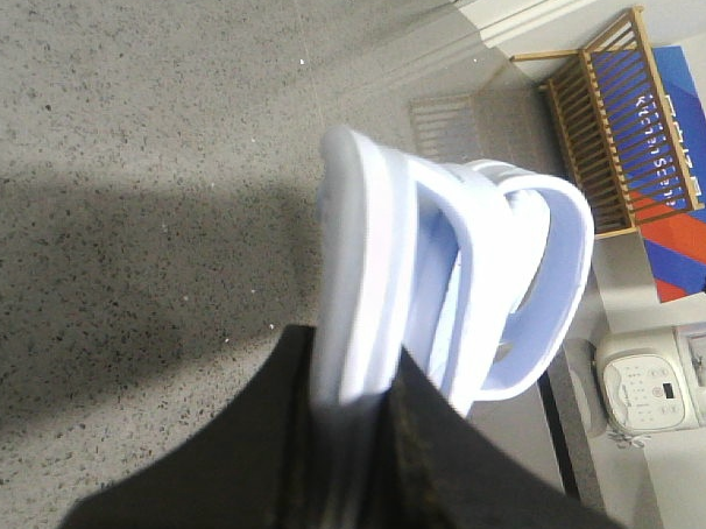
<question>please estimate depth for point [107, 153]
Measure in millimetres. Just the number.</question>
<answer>303</answer>
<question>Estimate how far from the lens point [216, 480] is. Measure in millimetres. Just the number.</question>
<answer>65</answer>
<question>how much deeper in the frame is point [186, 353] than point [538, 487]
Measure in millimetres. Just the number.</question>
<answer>248</answer>
